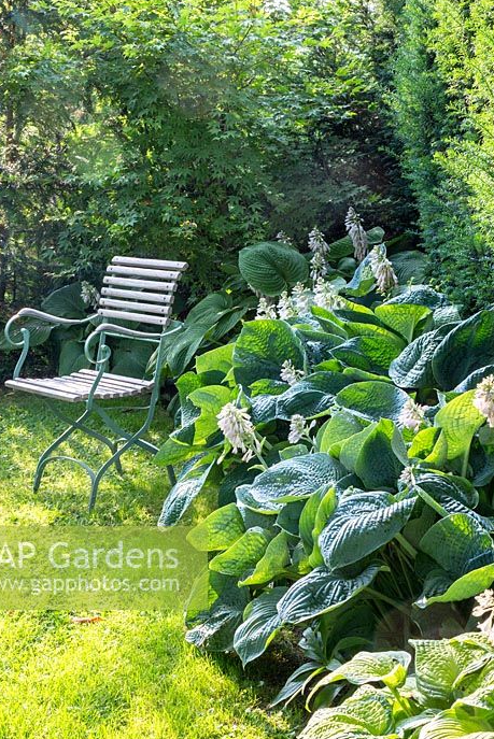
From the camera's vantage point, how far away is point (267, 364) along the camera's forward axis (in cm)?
320

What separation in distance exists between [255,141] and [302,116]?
1.05ft

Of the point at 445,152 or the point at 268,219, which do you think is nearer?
the point at 445,152

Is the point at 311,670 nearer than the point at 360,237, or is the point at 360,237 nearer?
the point at 311,670

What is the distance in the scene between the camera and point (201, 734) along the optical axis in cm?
225

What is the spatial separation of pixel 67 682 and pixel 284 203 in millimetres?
3394

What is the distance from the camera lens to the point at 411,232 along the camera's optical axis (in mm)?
4736

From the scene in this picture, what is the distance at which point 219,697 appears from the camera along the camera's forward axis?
7.95 ft

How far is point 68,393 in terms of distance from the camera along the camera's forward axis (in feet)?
12.3

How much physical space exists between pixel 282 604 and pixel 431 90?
291 cm

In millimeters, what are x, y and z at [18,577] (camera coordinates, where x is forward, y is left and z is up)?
(3230, 852, -776)

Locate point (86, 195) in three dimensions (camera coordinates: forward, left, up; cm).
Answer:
(604, 112, 122)

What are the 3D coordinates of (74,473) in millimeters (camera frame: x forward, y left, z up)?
(4314, 859, -521)

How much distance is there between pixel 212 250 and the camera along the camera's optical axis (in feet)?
17.5

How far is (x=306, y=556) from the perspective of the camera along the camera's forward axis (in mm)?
2350

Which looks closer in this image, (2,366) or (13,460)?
(13,460)

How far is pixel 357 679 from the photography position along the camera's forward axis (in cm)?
180

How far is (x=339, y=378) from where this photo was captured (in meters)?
2.88

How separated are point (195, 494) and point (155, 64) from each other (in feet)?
10.0

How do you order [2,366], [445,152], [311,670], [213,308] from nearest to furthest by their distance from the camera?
[311,670] < [445,152] < [213,308] < [2,366]

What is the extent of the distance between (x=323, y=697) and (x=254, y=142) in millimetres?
3711

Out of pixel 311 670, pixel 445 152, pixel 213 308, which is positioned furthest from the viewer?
pixel 213 308

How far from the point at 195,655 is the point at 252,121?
3.46 metres
